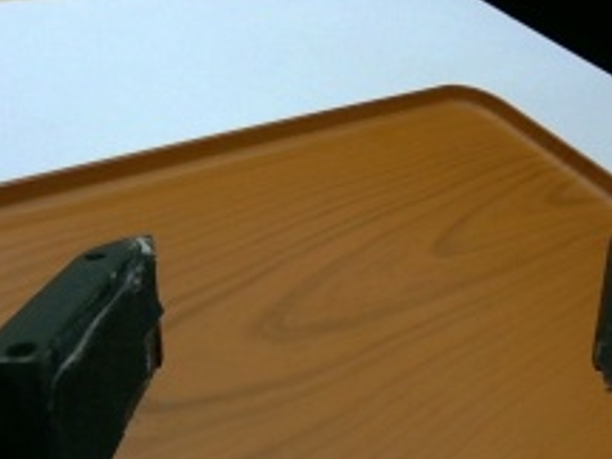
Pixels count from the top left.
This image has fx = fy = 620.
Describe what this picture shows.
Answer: A brown wood-grain tray with a raised rim lies on a pale surface, with dark gripper fingers visible at the left and right edges.
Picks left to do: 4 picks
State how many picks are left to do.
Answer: There are 4 picks left to do.
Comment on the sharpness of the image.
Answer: Somewhat soft and low-resolution.
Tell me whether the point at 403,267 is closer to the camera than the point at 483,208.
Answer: yes
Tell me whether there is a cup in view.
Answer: No, there isn't.
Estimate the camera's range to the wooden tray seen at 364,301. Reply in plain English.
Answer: The distance between the lens and the wooden tray seen at 364,301 is 28.2 centimeters.
